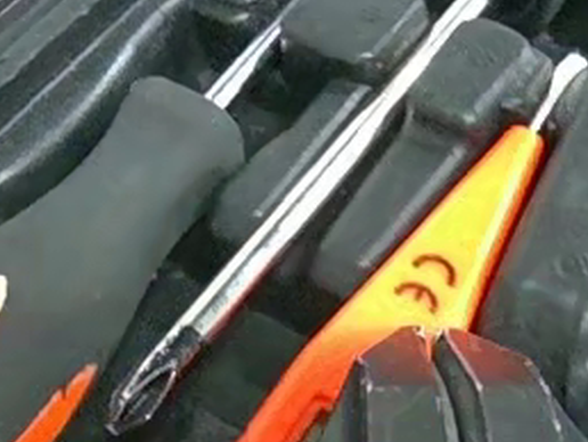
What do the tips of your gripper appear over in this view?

A flat orange tool handle

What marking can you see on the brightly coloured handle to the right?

It has a dark CE mark on it.

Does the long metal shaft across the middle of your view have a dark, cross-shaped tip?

Yes, its lower end is a dark, cross-shaped tip.

What distance is there between the surface at (183, 119) and the flat orange tester screwdriver at (413, 279), in centimeters? Tell me briefly.

About 4 cm.

